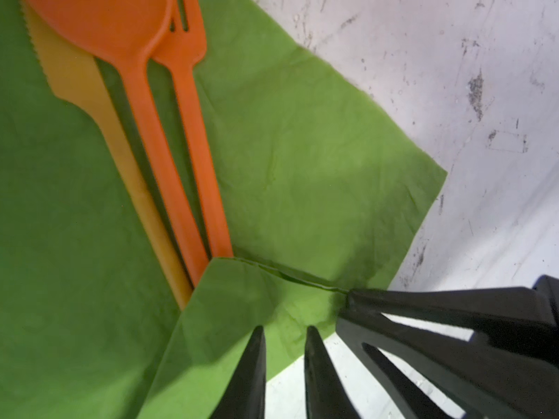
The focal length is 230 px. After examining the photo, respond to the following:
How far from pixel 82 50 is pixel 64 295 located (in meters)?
0.08

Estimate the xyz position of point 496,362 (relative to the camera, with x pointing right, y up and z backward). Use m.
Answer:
(0.073, -0.048, -0.077)

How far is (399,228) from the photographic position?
136mm

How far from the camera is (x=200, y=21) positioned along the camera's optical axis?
87 millimetres

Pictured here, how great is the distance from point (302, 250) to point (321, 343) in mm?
43

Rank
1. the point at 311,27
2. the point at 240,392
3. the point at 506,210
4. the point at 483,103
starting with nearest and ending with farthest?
1. the point at 240,392
2. the point at 311,27
3. the point at 483,103
4. the point at 506,210

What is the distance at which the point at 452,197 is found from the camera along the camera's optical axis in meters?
0.16

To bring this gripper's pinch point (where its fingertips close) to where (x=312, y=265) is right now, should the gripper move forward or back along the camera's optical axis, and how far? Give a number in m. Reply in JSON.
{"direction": "forward", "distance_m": 0.027}

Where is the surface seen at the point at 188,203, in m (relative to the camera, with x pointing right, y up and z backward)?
(-0.036, 0.002, -0.096)

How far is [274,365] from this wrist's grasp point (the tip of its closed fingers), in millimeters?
36

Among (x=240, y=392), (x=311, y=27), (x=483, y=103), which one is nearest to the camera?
(x=240, y=392)

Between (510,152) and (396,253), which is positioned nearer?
(396,253)

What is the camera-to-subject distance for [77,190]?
0.09m

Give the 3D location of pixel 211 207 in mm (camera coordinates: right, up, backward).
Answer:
(-27, 1, -95)

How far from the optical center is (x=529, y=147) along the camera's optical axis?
7.15 inches

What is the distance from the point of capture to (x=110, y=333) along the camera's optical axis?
0.09 metres

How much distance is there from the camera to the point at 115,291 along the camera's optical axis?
0.09m

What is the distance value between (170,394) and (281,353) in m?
0.05

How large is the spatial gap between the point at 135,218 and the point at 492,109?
0.742ft

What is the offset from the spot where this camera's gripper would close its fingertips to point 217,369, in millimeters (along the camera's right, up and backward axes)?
(-30, -16, -11)

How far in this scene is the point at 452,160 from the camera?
15.2cm

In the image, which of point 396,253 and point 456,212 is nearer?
point 396,253

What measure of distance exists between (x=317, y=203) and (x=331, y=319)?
6.3cm

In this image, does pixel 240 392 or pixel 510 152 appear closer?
pixel 240 392

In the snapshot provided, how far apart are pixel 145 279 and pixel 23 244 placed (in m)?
0.04

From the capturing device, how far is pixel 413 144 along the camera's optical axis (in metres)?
0.14

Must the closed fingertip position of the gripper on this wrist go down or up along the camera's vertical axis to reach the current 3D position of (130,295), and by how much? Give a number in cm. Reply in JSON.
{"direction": "up", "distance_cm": 1.8}
